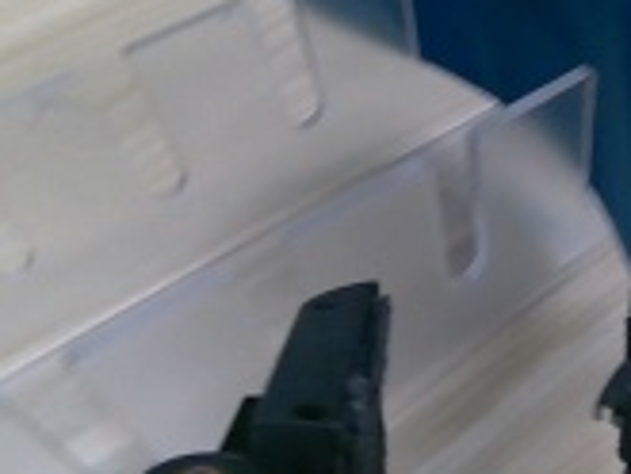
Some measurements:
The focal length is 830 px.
Q1. The point at (200,227) and the point at (544,200): which one is nearer to the camera?
A. the point at (544,200)
B. the point at (200,227)
A1. A. the point at (544,200)

Q2. depth from camera for the point at (116,181)
A. 693 millimeters
B. 195 millimeters
C. 368 millimeters
D. 103 millimeters
A2. B. 195 millimeters

Q3. How far does the camera sit from the point at (418,63)?
A. 110 millimeters
B. 221 millimeters
A3. B. 221 millimeters

Q4. Estimate how far from the lens the point at (453,143) is.
A. 258 millimeters
B. 147 millimeters
A4. B. 147 millimeters

Q5. If I'm looking through this camera, how far away is the point at (548,303)?
A. 202 millimeters
B. 317 millimeters
C. 498 millimeters
A5. A. 202 millimeters

Q6. quick q: the point at (319,74) under 300 millimeters from the cam?
A. Yes
B. No
A6. A. Yes

